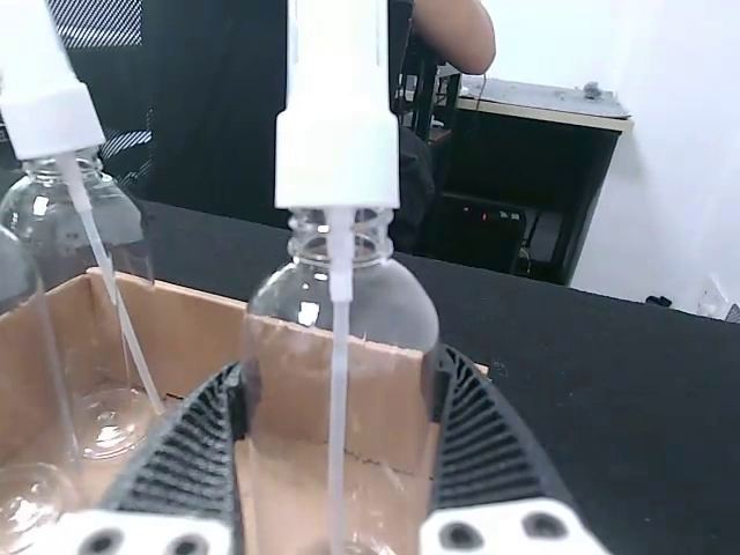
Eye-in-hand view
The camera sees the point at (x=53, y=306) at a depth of 14 centimetres.
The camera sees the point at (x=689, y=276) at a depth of 167 centimetres.
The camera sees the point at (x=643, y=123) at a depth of 159 centimetres.
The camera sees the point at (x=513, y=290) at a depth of 31 centimetres.
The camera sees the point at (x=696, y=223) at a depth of 161 centimetres.
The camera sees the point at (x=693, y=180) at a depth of 157 centimetres.
